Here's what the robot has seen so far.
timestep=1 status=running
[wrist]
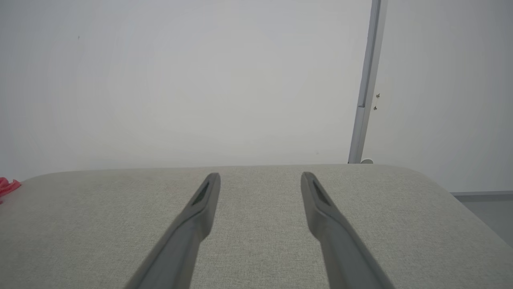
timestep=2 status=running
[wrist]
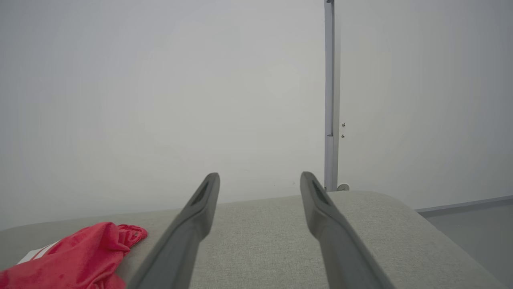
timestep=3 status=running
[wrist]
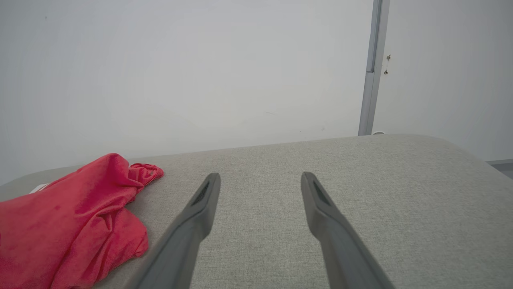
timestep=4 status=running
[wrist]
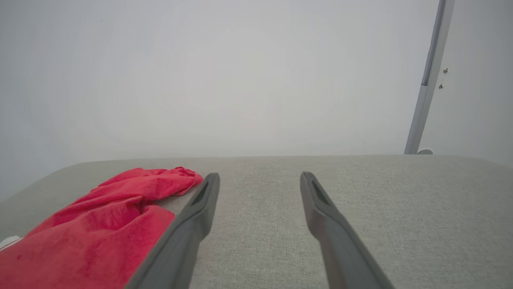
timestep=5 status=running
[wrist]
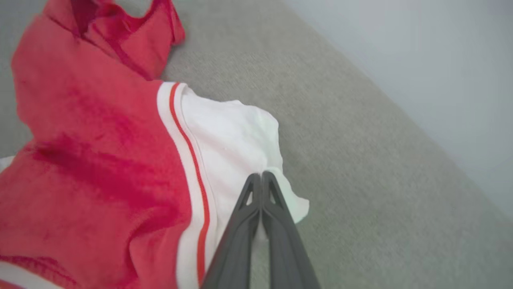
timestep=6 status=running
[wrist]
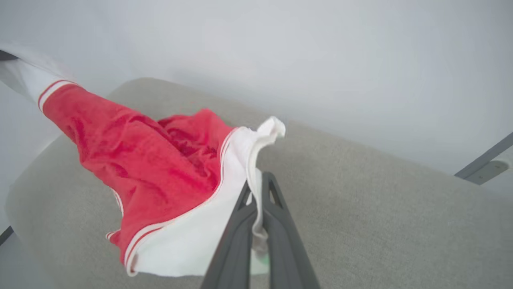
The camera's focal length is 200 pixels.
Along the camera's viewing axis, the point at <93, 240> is 357 millimeters out.
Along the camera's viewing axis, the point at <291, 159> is 403 millimeters out.
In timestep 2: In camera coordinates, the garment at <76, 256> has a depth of 244 millimeters.
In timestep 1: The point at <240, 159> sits 663 millimeters from the camera.
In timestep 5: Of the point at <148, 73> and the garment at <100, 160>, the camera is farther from the point at <148, 73>.
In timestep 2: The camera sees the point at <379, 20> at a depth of 596 millimeters.
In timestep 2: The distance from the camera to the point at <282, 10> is 514 millimeters.
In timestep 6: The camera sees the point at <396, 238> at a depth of 300 millimeters.
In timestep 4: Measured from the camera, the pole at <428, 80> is 503 millimeters away.
